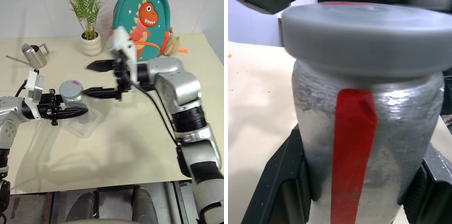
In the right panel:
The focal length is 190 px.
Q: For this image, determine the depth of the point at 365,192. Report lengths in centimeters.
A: Approx. 6 centimetres
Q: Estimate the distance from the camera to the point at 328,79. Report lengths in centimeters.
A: Approx. 5 centimetres
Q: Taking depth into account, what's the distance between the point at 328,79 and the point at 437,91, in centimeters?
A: Approx. 3 centimetres
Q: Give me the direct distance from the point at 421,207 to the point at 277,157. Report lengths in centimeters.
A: Approx. 5 centimetres
